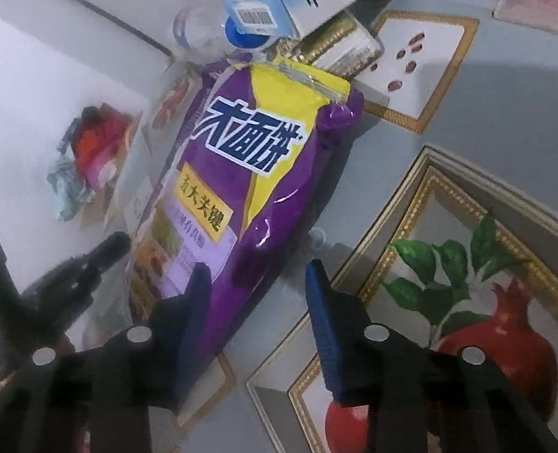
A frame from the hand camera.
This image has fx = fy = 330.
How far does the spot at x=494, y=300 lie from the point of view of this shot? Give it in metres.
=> 0.107 metres or so.
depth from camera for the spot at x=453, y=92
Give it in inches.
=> The spot at x=453, y=92 sits about 5.8 inches away.
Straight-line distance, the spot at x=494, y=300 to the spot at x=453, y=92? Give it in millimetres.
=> roughly 107 millimetres
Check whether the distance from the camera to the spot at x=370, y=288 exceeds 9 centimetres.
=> yes
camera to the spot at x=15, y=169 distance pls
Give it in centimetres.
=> The camera is 102.9 centimetres from the spot at x=15, y=169.
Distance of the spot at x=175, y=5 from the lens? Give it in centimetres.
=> I'd estimate 103.4 centimetres.
